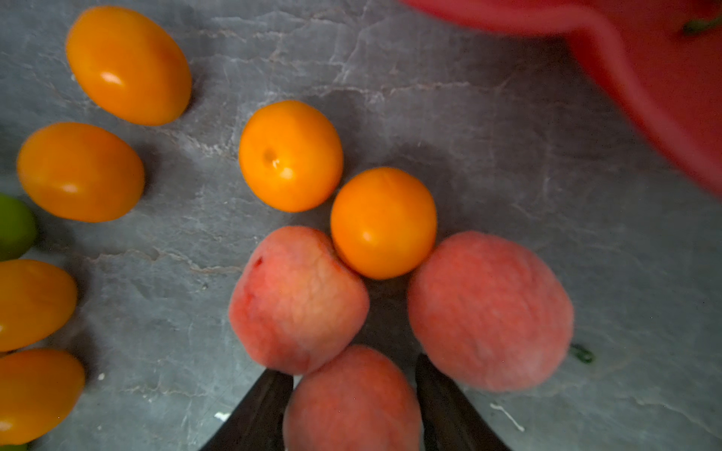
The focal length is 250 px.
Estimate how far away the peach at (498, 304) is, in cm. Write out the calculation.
Actual size: about 3.9 cm
Opposite edges: (443, 372), (537, 257)
Size in pixels = sqrt((537 - 443)^2 + (372 - 257)^2) = 149 px
Distance = focal length * actual size / size in pixels = 250 * 3.9 / 149 = 6.5 cm
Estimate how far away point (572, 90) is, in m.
0.086
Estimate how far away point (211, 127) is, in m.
0.102
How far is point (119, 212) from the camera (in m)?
0.094
